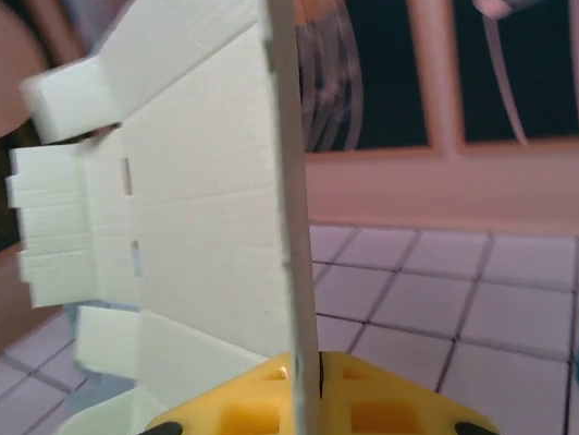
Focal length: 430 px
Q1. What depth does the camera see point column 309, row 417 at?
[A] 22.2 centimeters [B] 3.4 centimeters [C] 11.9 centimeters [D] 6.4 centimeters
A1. [D]

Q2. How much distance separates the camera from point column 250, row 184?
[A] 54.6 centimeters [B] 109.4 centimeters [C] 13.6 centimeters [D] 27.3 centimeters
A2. [C]

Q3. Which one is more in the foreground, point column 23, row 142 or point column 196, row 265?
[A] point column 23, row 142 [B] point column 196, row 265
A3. [B]

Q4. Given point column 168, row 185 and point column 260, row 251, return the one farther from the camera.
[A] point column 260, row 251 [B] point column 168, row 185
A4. [B]

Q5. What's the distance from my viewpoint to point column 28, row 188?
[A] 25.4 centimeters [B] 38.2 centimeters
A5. [A]

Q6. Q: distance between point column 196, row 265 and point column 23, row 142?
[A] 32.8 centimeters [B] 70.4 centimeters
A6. [B]

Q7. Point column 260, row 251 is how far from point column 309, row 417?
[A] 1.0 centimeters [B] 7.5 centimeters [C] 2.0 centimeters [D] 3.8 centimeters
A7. [B]

